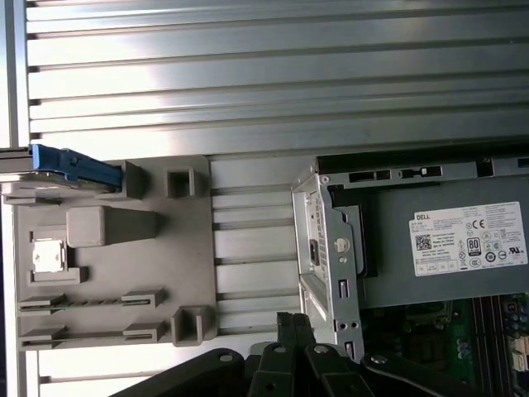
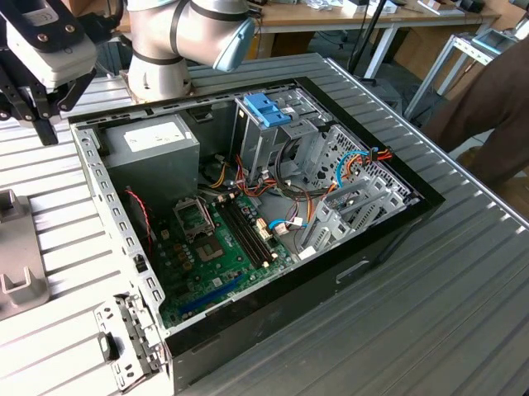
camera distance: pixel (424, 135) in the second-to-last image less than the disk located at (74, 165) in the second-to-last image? no
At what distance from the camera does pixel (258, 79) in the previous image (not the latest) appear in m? 0.379
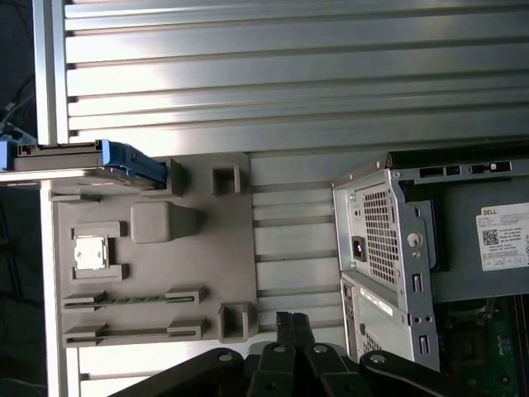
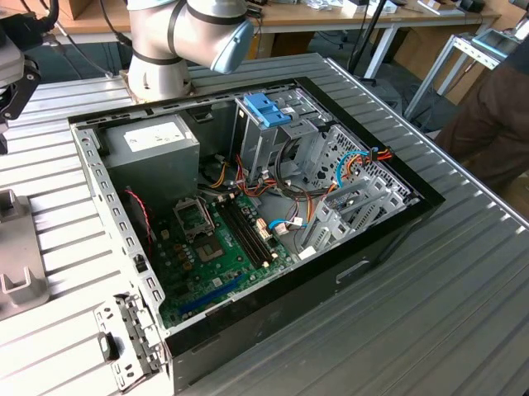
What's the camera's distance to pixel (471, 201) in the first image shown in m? 0.218
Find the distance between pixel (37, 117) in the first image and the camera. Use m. 0.376
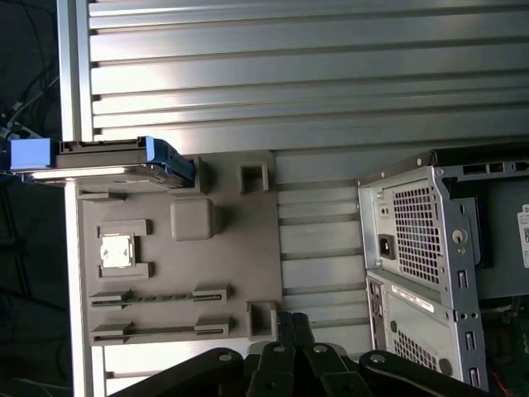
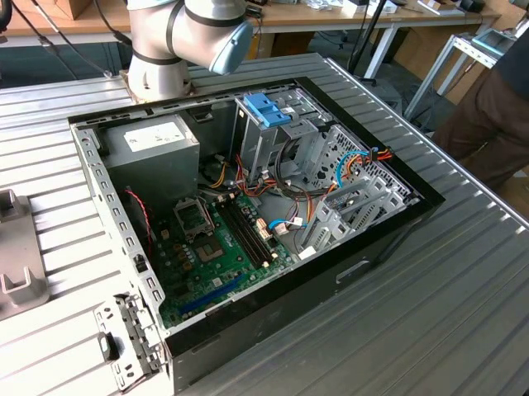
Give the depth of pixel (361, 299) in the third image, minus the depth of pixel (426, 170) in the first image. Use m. 0.088
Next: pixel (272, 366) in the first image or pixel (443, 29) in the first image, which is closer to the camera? pixel (272, 366) in the first image
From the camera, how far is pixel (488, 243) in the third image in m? 0.217
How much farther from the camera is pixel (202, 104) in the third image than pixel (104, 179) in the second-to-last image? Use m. 0.129
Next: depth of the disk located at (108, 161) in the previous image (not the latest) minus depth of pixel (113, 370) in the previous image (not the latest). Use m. -0.142
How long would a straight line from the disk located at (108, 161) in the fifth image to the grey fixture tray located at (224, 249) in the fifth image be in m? 0.175
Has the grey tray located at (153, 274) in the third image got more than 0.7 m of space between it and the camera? no
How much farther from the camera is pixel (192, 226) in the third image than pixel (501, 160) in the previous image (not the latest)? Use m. 0.132
